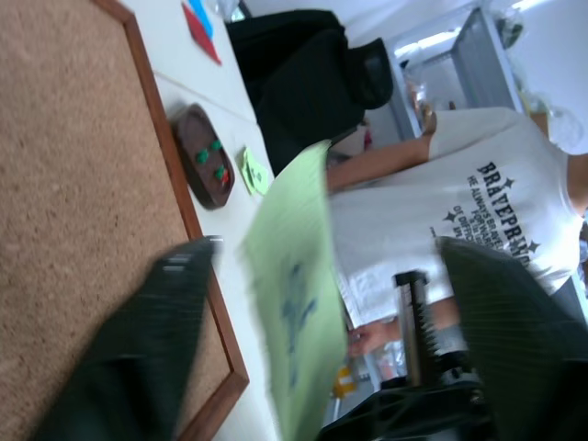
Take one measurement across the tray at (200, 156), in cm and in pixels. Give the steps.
Physical size ≈ 9.0 cm
Edge pixels: (179, 113), (225, 204)
Apparent size = √((225 − 179)² + (204 − 113)²) = 102 px
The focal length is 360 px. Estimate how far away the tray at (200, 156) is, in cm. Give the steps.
Distance from the camera = focal length × physical size / apparent size = 360 × 9.0 / 102 = 31.8 cm
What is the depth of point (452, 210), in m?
0.827
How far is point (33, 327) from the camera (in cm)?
13.1
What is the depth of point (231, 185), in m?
0.374
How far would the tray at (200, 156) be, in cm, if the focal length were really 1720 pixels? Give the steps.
Distance from the camera = focal length × physical size / apparent size = 1720 × 9.0 / 102 = 151.8 cm
